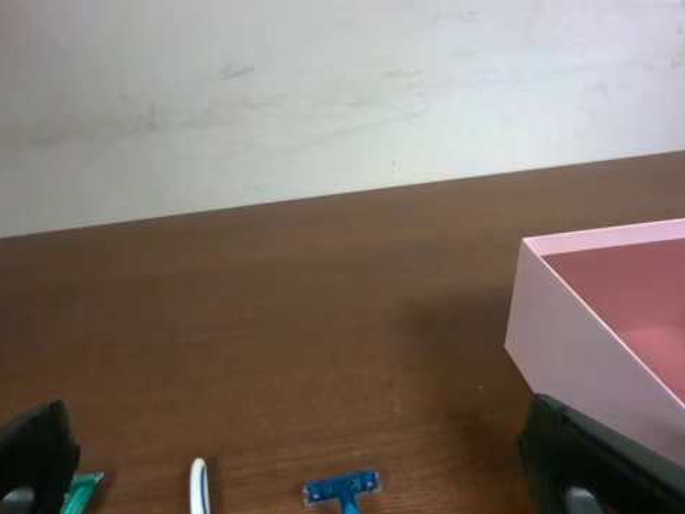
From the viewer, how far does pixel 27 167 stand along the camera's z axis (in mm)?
552

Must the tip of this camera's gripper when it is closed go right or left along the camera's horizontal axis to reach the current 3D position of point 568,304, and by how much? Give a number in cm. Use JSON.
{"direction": "right", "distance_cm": 13.1}

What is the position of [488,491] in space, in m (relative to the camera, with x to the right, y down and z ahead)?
(0.079, 0.129, 0.260)

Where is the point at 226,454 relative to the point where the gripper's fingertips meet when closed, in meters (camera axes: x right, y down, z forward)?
(-0.064, 0.091, 0.191)

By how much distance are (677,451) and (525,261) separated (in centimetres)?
13.7

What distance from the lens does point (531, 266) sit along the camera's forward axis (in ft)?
0.978

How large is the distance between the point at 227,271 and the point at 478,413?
11.07 inches

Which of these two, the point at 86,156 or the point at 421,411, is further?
the point at 86,156

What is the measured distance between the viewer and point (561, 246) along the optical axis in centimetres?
31.2

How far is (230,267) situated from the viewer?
0.484m

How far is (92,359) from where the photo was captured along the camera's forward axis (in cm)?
36.8

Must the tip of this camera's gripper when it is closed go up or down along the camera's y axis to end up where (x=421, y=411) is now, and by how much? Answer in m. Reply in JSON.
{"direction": "down", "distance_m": 0.068}

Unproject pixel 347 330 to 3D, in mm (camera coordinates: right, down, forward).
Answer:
(3, 61, 385)

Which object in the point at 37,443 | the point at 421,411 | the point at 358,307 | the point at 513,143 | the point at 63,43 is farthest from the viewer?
the point at 513,143

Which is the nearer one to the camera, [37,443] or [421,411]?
[37,443]

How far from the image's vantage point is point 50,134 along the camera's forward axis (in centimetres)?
53.8

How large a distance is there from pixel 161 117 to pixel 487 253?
40.7 cm

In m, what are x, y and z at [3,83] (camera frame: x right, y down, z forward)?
(-0.396, -0.203, 0.503)

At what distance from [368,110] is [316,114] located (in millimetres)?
66

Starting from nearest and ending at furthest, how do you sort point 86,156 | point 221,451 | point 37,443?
point 37,443 → point 221,451 → point 86,156

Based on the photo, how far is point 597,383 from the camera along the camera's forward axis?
243 millimetres

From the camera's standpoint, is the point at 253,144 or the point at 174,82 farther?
the point at 253,144

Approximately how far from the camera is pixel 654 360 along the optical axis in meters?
0.336

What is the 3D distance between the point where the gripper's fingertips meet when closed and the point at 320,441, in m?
0.213

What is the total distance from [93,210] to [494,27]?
55.0 cm

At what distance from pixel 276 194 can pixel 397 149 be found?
17.0 cm

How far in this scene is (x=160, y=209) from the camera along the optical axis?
0.605 meters
